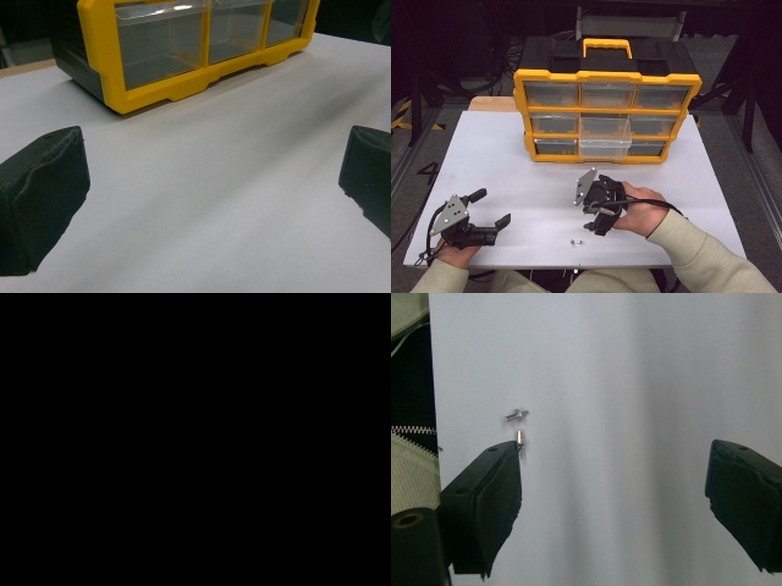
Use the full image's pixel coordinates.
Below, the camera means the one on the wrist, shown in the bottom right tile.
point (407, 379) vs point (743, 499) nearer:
Point (743, 499)
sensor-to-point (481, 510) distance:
0.068 metres
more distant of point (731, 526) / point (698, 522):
Point (698, 522)
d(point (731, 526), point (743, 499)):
0.011 metres
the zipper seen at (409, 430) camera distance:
0.199 metres
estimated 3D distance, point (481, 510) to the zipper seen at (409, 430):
0.170 metres
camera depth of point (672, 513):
0.193 metres
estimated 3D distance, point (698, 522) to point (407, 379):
0.251 metres
